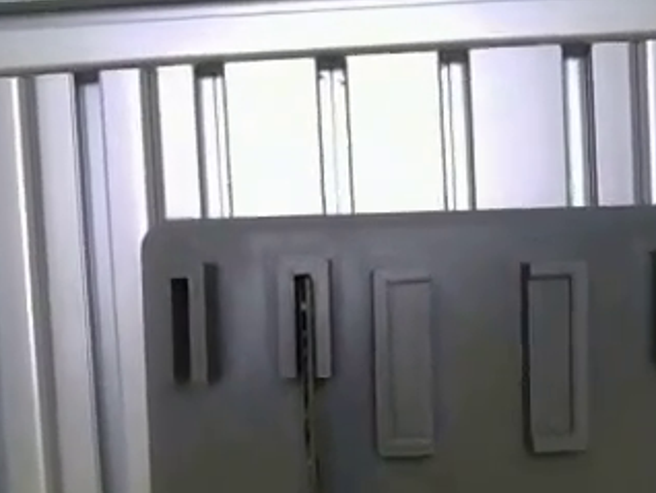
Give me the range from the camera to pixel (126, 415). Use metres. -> 0.262 m
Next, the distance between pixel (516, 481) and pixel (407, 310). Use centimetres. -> 6.6 cm
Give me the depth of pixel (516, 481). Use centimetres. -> 25.2 cm
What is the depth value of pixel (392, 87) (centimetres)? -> 27.2 cm
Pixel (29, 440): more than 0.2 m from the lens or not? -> yes
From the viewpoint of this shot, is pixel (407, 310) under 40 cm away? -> yes
